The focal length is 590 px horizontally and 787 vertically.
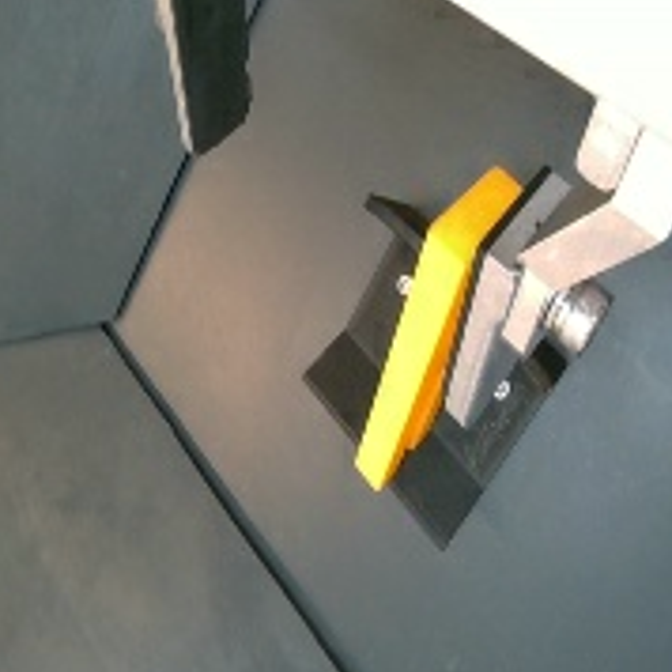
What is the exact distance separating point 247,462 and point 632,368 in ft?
0.882

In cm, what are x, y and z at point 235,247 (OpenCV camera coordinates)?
(-7.7, -5.1, 44.7)

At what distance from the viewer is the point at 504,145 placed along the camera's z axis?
1.180 feet

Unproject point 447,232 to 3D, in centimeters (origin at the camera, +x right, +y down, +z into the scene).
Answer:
(4.5, -3.2, 24.3)

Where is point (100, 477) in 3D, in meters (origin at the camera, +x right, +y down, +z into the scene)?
(-0.188, 0.085, 0.456)

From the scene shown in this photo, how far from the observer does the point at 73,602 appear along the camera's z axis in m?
0.419

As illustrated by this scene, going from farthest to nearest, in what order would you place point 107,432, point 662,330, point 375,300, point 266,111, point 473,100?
point 107,432 → point 266,111 → point 375,300 → point 473,100 → point 662,330

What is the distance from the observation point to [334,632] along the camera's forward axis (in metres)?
0.430

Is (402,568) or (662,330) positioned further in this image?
(402,568)

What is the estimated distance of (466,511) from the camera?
0.362 meters

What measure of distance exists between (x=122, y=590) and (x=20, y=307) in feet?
0.659

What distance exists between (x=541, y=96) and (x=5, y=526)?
43.9 centimetres

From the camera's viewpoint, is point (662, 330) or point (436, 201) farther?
point (436, 201)

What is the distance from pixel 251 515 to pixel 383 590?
112 mm

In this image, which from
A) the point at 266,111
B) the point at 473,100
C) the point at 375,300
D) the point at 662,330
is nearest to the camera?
the point at 662,330

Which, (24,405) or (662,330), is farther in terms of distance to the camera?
(24,405)

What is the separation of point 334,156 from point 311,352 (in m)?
0.104

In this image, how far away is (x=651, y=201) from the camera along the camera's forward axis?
92mm

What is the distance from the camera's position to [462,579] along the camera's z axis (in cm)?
38.5

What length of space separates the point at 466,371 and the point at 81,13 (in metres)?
0.382

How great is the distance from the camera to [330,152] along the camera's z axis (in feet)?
1.341

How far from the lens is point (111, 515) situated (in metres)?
0.446

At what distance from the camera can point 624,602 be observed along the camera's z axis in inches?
13.57
